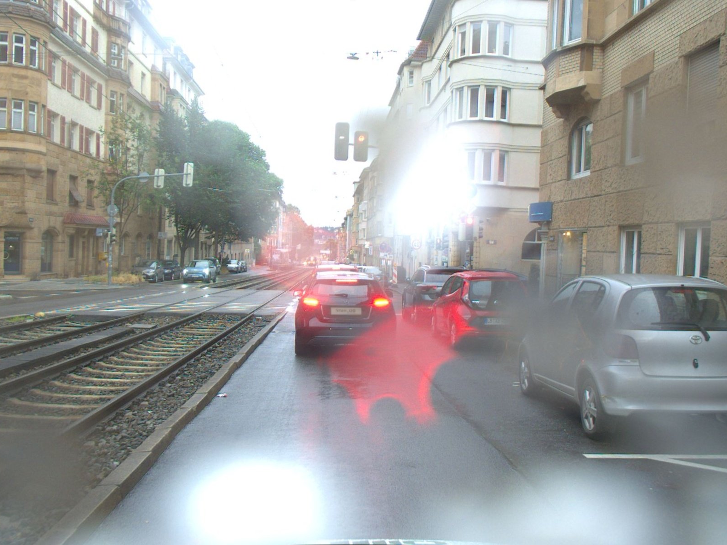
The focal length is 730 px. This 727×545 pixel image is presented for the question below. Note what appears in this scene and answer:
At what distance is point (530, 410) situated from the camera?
8.17 meters

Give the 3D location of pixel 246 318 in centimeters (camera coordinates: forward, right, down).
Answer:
(2138, -341, 128)

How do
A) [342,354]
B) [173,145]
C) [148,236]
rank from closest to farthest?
[342,354], [173,145], [148,236]

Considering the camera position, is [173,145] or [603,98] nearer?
[603,98]

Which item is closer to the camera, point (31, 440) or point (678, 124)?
point (31, 440)

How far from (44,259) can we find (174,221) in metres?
18.9

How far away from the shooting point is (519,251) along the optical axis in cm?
3957

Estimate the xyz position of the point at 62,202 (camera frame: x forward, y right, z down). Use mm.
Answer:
(43625, -18004, -4008)

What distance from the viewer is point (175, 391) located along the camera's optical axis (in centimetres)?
887

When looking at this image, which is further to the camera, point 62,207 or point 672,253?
point 62,207

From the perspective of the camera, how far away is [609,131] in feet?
60.9

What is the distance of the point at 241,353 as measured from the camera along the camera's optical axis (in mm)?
12102

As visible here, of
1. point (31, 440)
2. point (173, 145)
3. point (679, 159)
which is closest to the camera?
point (31, 440)

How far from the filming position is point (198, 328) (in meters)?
18.3

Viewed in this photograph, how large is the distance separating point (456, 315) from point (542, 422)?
21.3ft

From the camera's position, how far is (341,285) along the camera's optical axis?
12409mm

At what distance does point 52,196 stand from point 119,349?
109ft

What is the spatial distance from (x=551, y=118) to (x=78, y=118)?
33082mm

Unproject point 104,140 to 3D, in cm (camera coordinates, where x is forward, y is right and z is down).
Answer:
(5123, -1822, -884)

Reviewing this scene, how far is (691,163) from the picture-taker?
47.0ft

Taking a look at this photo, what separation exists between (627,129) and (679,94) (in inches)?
111

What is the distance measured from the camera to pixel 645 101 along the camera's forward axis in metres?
16.9

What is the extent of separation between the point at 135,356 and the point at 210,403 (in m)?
4.99
